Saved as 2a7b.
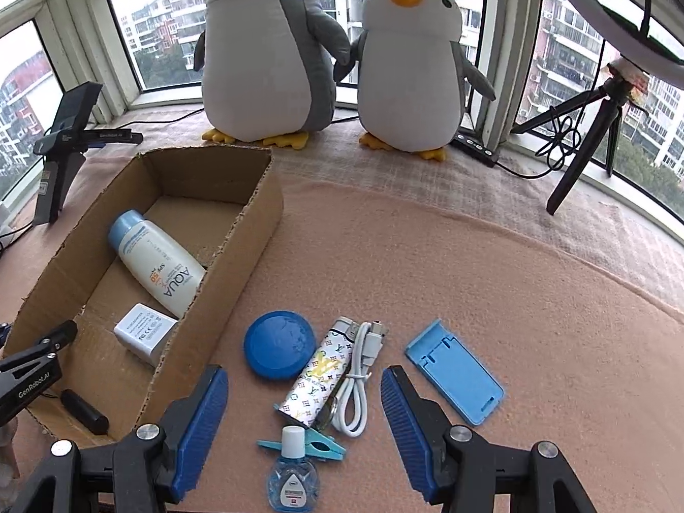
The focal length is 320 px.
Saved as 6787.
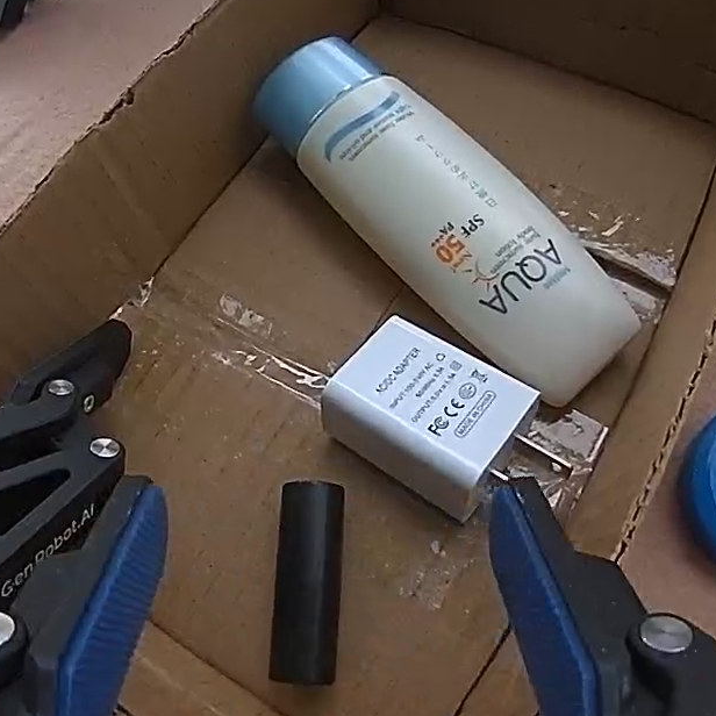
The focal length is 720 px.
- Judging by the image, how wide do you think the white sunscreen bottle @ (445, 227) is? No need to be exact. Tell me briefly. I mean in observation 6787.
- For the white sunscreen bottle @ (445, 227), the width is 46mm.
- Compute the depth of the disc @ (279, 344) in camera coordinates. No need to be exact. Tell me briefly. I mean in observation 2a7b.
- The photo places the disc @ (279, 344) at a depth of 209mm.
